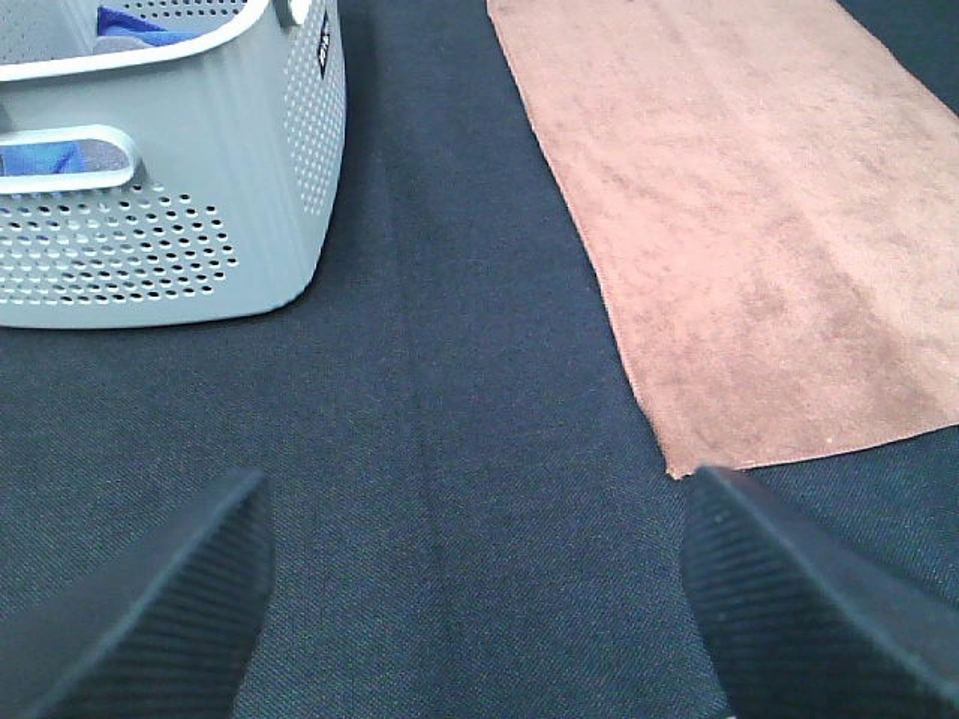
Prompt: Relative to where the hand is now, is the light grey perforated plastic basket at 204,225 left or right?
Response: For the light grey perforated plastic basket at 204,225, it's left.

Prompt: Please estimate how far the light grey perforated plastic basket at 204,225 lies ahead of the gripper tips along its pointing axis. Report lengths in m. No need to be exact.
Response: 0.29 m along the approach axis.

